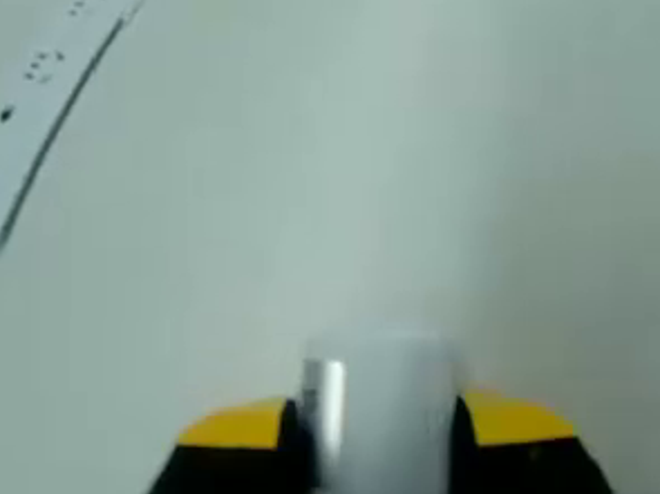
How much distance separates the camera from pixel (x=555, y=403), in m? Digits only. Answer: 0.125
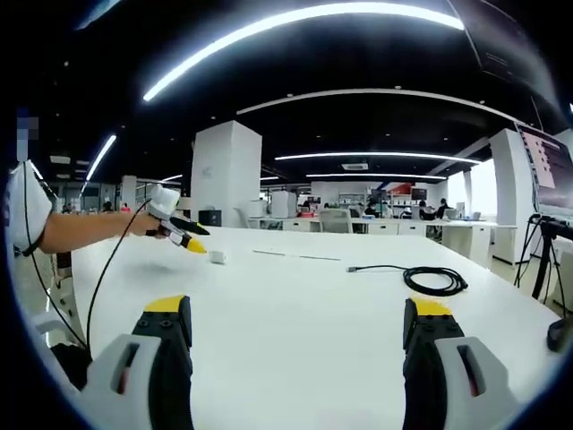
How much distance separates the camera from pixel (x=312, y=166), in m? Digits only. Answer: 5.531
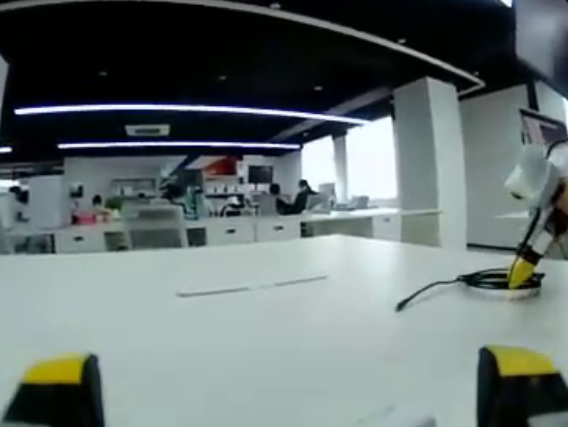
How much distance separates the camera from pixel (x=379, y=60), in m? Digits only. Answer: 3.890
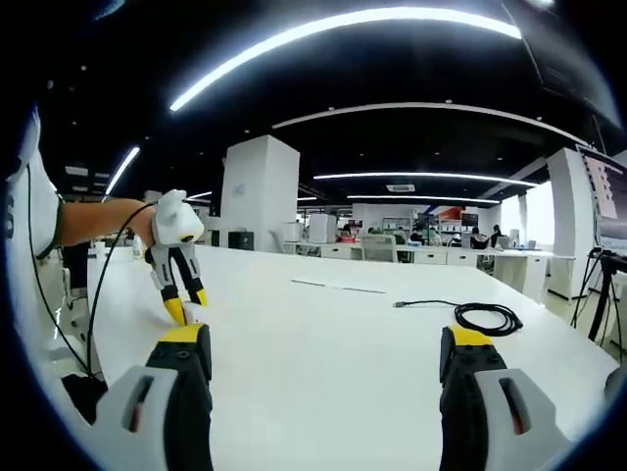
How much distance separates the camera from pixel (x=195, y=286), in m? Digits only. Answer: 0.285
